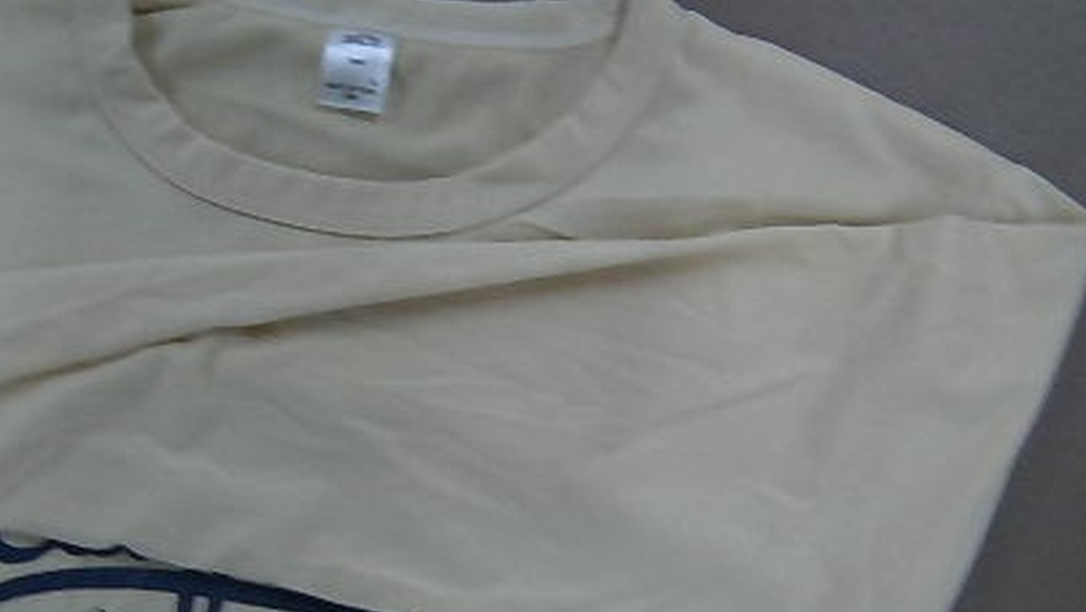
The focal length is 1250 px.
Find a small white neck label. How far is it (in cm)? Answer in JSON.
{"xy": [357, 74], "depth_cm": 39.0}
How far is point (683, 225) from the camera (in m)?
0.38
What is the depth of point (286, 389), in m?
0.38
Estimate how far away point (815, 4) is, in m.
0.39
